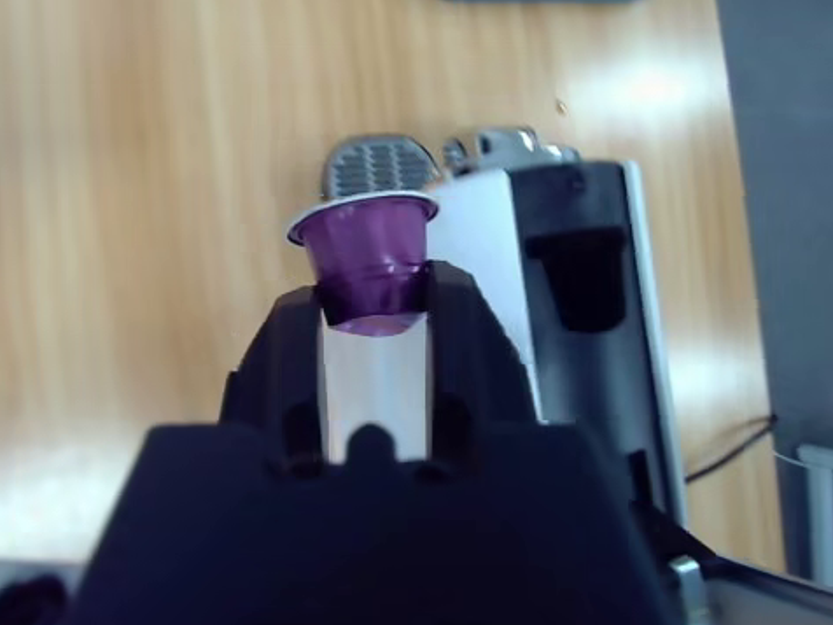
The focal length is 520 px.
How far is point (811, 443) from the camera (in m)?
1.56
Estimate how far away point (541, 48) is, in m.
0.43
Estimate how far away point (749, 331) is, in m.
0.49
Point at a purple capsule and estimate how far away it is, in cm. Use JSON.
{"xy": [370, 259], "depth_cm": 11.4}
